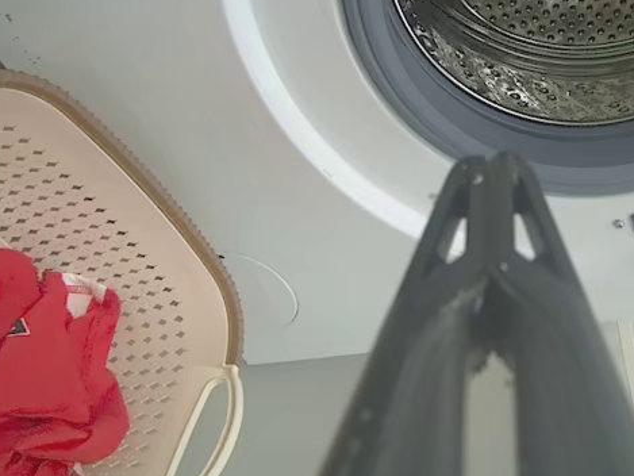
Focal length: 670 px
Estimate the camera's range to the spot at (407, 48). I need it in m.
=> 0.503 metres
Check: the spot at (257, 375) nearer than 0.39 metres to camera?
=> no
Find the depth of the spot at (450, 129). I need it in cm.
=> 52.2 centimetres
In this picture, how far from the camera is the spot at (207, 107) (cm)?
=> 56.4 centimetres
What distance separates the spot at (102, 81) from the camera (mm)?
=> 583 millimetres
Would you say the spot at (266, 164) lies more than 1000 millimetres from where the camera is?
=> no
